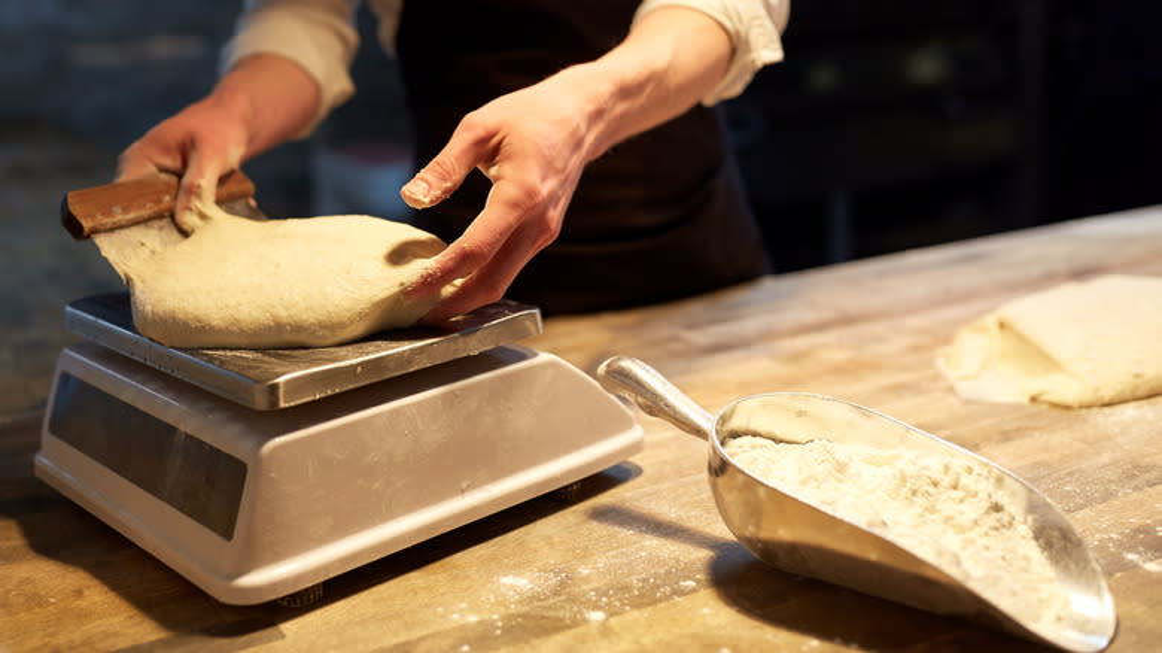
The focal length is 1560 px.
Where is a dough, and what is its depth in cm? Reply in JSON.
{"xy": [274, 279], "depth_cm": 98.3}
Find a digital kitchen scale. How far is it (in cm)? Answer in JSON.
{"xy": [313, 442], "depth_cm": 92.4}
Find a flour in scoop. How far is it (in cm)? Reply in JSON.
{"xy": [921, 513], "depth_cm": 90.3}
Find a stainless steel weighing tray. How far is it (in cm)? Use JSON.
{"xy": [301, 364], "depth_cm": 92.2}
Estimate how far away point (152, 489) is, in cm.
98.5
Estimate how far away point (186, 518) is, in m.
0.956
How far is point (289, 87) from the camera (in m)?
1.358
